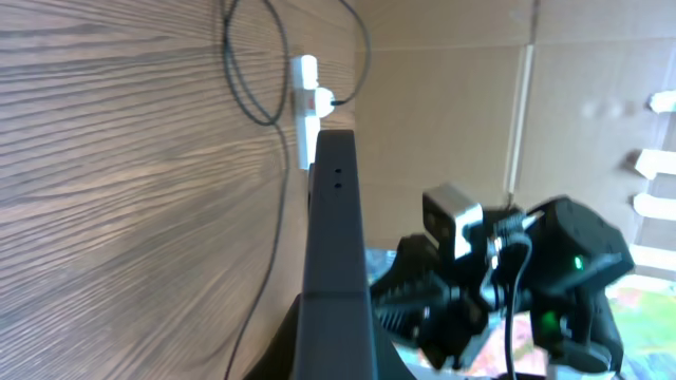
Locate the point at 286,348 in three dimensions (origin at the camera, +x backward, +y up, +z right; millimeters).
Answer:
(-75, -35, -11)

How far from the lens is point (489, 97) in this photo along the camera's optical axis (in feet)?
2.911

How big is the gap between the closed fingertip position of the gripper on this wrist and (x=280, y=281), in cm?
55.0

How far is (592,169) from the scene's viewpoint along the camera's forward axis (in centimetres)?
85.9

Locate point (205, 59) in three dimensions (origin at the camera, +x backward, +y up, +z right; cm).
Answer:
(-39.6, 15.2, -15.5)

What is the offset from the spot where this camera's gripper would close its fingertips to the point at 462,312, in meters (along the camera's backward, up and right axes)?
(-0.166, -0.060, 0.095)

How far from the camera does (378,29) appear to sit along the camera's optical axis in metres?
0.931

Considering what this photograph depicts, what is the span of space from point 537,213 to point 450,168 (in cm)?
71.3

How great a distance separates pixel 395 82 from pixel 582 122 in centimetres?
47.7

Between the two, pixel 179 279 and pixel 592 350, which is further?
pixel 179 279

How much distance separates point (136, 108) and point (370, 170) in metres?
0.784

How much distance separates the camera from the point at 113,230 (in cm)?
30.0

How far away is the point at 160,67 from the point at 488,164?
0.836 metres

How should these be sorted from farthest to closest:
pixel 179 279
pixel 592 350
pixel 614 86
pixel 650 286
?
pixel 650 286
pixel 614 86
pixel 179 279
pixel 592 350

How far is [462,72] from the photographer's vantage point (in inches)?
35.14

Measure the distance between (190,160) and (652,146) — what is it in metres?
1.009

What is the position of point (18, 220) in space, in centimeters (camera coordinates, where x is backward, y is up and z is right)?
(-23.2, -2.0, -21.9)

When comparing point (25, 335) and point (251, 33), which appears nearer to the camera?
point (25, 335)

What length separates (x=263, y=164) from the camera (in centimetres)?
53.5

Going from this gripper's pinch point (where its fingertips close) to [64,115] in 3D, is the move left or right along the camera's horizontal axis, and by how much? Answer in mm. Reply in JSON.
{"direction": "left", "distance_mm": 205}

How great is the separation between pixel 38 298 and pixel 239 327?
29.1 cm

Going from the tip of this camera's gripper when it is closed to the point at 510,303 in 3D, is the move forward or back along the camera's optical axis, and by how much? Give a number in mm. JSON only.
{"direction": "forward", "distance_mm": 178}

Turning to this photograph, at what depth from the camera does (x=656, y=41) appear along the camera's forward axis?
2.485 ft

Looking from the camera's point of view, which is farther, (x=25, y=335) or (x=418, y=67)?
(x=418, y=67)

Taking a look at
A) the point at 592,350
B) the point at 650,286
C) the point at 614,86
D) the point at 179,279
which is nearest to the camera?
the point at 592,350

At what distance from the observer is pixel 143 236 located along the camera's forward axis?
331 millimetres

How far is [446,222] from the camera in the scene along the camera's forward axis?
24.4cm
